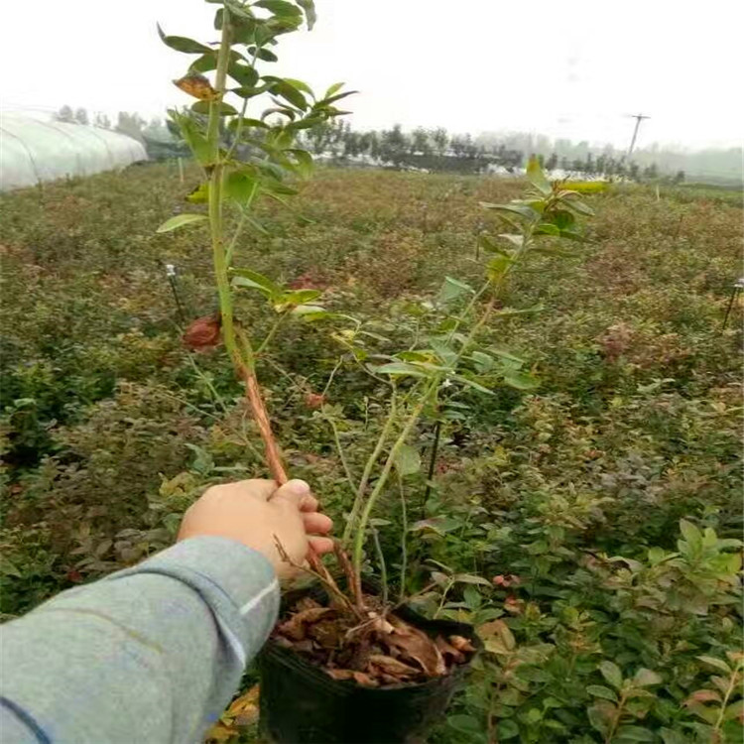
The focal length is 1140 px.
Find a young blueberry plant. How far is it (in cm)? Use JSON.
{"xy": [461, 337], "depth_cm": 94.4}
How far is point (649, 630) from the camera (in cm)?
97.0
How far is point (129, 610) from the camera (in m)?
0.663
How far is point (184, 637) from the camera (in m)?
0.669
